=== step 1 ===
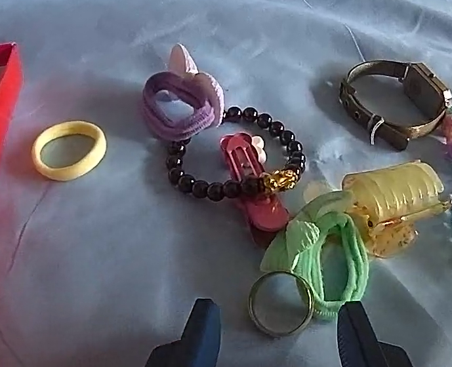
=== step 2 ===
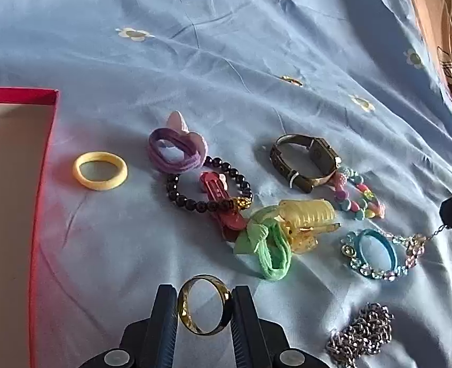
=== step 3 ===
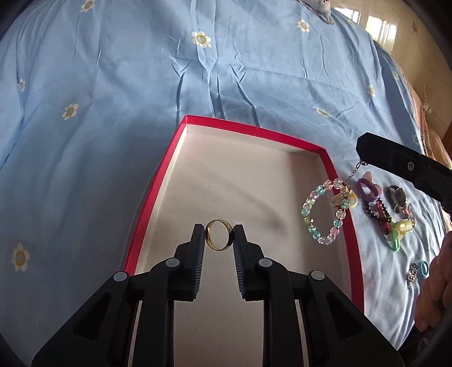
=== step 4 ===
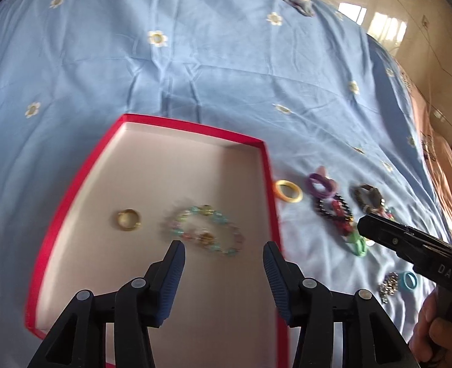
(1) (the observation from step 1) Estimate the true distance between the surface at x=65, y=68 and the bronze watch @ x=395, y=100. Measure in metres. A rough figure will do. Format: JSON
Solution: {"result_m": 0.20}
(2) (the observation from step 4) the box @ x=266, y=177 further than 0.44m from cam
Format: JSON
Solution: {"result": false}
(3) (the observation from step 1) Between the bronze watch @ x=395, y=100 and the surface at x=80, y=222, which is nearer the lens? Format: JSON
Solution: {"result": "surface at x=80, y=222"}
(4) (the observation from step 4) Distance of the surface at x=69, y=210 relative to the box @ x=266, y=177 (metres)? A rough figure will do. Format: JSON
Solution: {"result_m": 0.23}
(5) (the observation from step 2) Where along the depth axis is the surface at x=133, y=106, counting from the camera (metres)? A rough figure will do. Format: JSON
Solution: {"result_m": 0.28}
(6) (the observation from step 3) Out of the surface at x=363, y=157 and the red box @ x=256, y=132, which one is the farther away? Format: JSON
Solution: {"result": "red box @ x=256, y=132"}
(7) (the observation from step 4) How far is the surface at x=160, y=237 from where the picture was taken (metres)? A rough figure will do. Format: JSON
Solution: {"result_m": 0.17}
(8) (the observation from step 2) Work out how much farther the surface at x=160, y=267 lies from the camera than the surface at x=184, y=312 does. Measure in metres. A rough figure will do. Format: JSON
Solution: {"result_m": 0.06}
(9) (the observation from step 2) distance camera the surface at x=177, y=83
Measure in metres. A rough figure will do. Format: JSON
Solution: {"result_m": 0.30}
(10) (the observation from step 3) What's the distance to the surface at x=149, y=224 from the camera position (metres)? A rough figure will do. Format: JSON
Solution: {"result_m": 0.14}
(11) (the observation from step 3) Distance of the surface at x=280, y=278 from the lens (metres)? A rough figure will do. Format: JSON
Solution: {"result_m": 0.07}
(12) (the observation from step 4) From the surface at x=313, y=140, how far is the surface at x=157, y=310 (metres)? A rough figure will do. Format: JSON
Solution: {"result_m": 0.37}
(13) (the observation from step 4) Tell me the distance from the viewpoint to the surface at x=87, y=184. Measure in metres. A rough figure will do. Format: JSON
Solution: {"result_m": 0.18}
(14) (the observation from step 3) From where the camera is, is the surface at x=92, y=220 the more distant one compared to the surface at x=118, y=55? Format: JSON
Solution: {"result": false}
